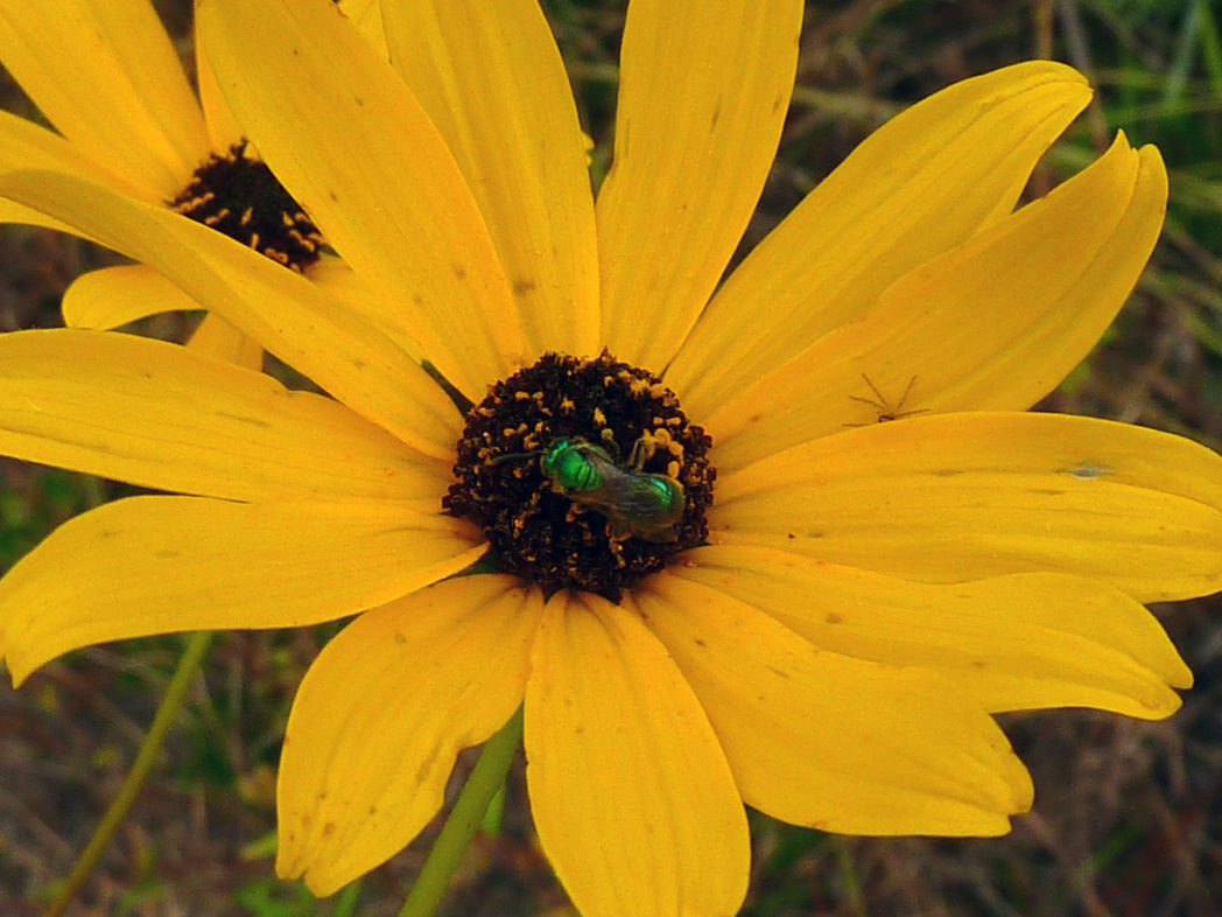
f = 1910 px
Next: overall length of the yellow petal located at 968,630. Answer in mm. 27 millimeters.
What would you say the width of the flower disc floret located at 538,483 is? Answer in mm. 14 millimeters.
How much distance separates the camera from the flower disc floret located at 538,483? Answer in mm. 103 millimeters.
